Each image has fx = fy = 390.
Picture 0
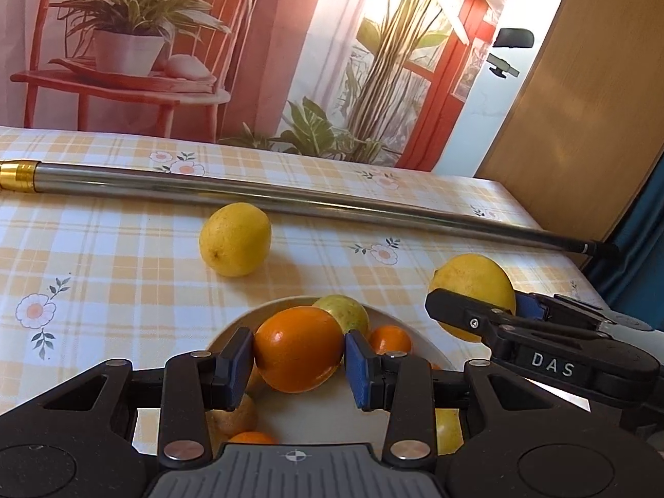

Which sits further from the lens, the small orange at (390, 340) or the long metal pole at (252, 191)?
the long metal pole
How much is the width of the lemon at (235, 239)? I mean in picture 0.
5.3 centimetres
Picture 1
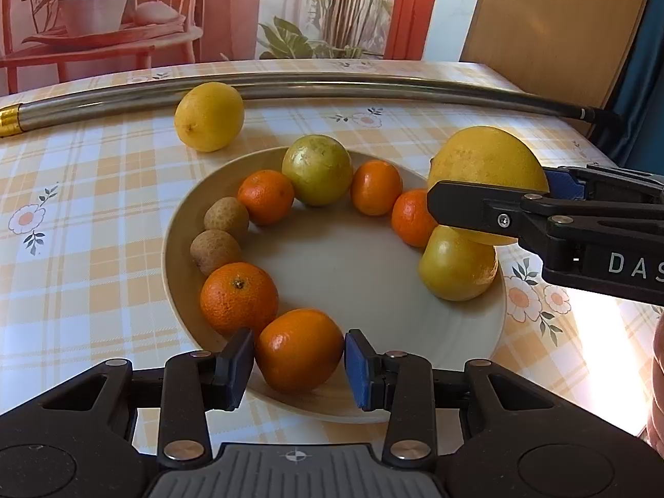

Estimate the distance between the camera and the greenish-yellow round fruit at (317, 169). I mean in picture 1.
23.6 centimetres
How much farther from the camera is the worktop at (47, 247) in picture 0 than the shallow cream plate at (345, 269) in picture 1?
3.6 centimetres
